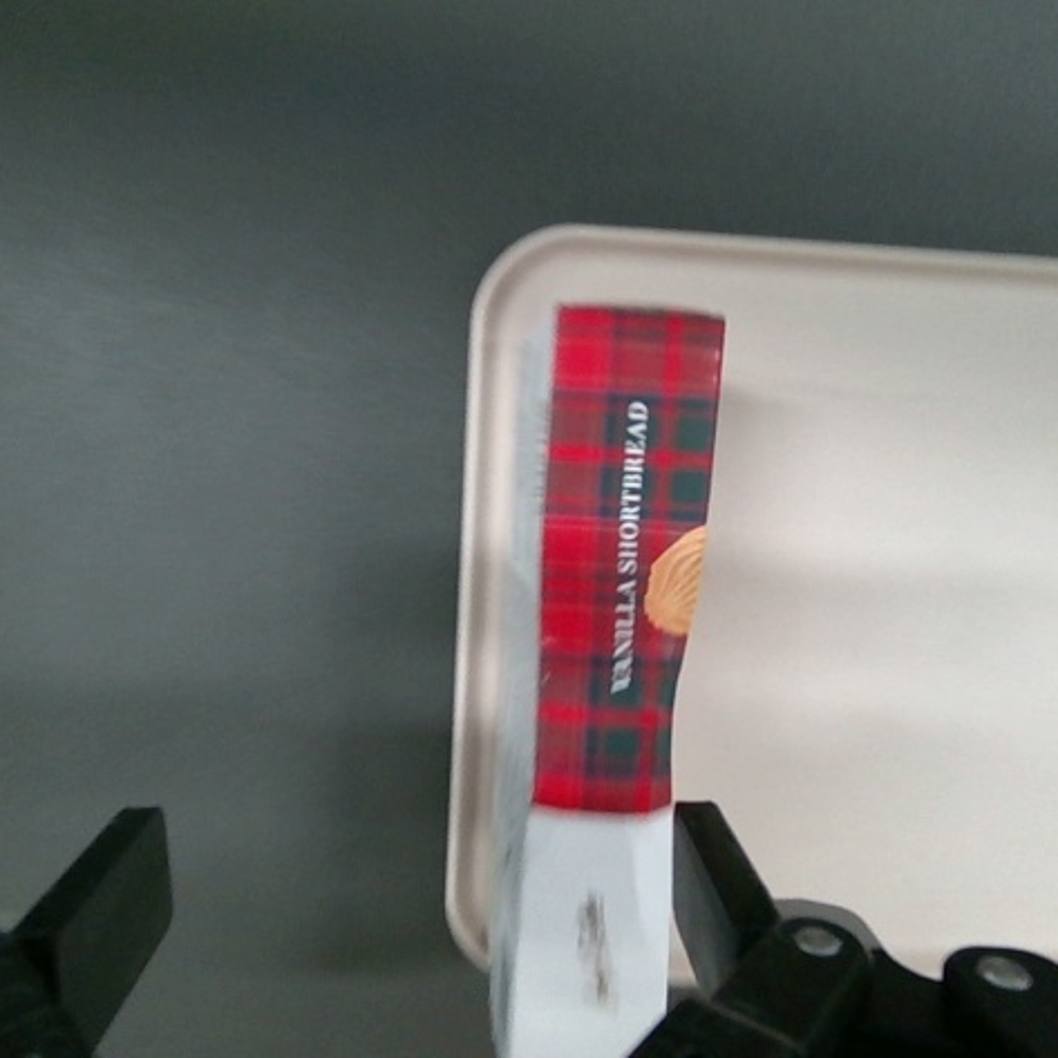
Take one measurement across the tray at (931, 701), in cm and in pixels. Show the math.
True span ~ 24.0 cm
Edge pixels: (817, 898), (835, 247)
Span in the image = sqrt((835 - 817)**2 + (898 - 247)**2) = 651 px
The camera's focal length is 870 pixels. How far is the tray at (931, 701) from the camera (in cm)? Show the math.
Depth = focal length * true span / span in the image = 870 * 24.0 / 651 = 32.1 cm
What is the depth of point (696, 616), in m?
0.32
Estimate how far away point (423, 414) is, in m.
0.30
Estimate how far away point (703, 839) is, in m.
0.13
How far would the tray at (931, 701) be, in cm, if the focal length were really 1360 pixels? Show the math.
Depth = focal length * true span / span in the image = 1360 * 24.0 / 651 = 50.1 cm
